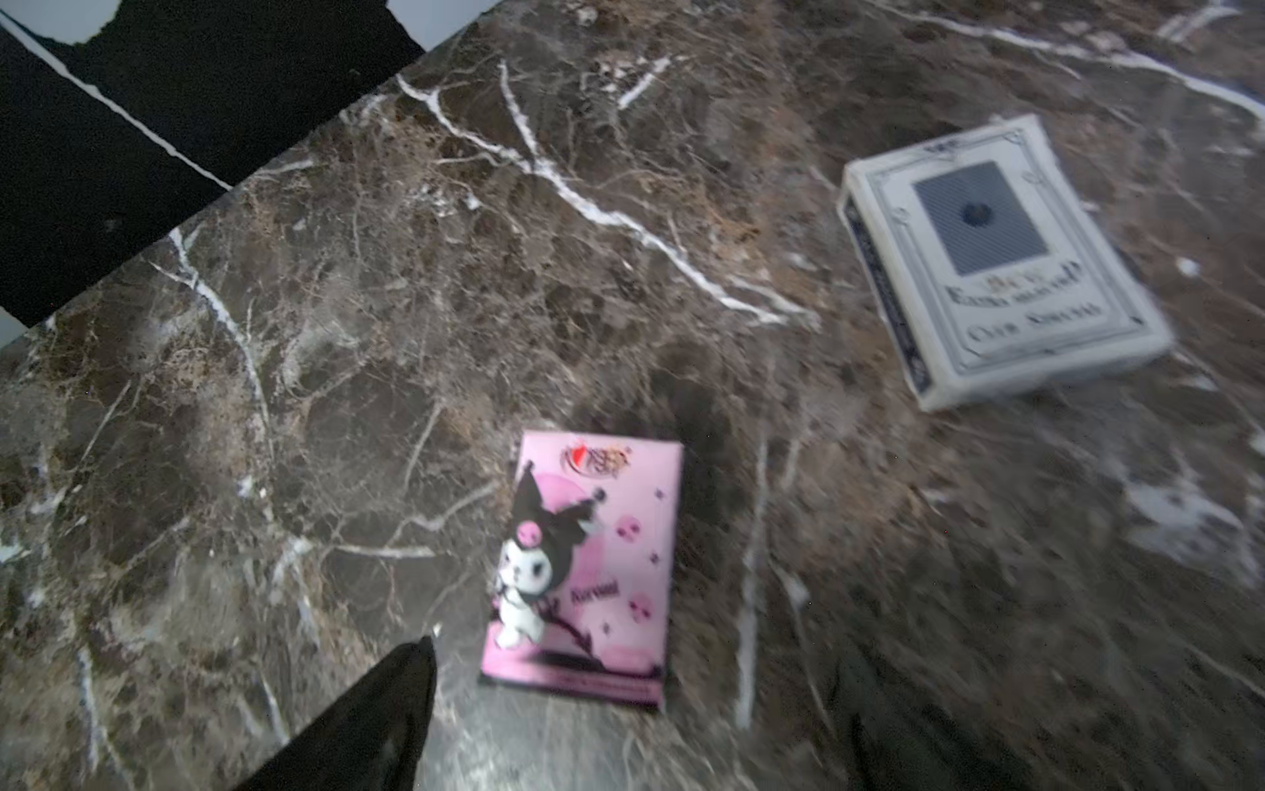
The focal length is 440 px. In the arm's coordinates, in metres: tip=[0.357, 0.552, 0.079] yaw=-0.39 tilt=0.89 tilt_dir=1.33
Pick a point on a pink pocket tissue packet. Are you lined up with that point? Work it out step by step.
Pink pocket tissue packet: at (590, 567)
Going straight down, the gripper lands at: (648, 649)
Error right in the image ≈ -0.016 m
Error up in the image ≈ 0.020 m
Image right, in the arm's axes = (cos(yaw), sin(yaw)) = (cos(-0.39), sin(-0.39)) = (0.925, -0.380)
Image up, in the arm's axes = (-sin(yaw), cos(yaw)) = (0.380, 0.925)
Move = error right × image right + error up × image up = -0.016 × (0.925, -0.380) + 0.020 × (0.380, 0.925) = (-0.007, 0.025) m
Goal = tip + move = (0.357, 0.552) + (-0.007, 0.025) = (0.350, 0.577) m
Length of the move = √((-0.007)² + 0.025²) = 0.026 m
Lined up (within 0.02 m)? 0.026 ≥ 0.02, so no
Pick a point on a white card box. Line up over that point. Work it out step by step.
White card box: at (1000, 260)
Going straight down, the gripper lands at: (648, 649)
Error right in the image ≈ 0.118 m
Error up in the image ≈ 0.108 m
Image right, in the arm's axes = (cos(yaw), sin(yaw)) = (cos(-0.39), sin(-0.39)) = (0.925, -0.380)
Image up, in the arm's axes = (-sin(yaw), cos(yaw)) = (0.380, 0.925)
Move = error right × image right + error up × image up = 0.118 × (0.925, -0.380) + 0.108 × (0.380, 0.925) = (0.150, 0.055) m
Goal = tip + move = (0.357, 0.552) + (0.150, 0.055) = (0.507, 0.607) m
Length of the move = √(0.150² + 0.055²) = 0.160 m
Lined up before the move (within 0.02 m)? 0.160 ≥ 0.02, so no
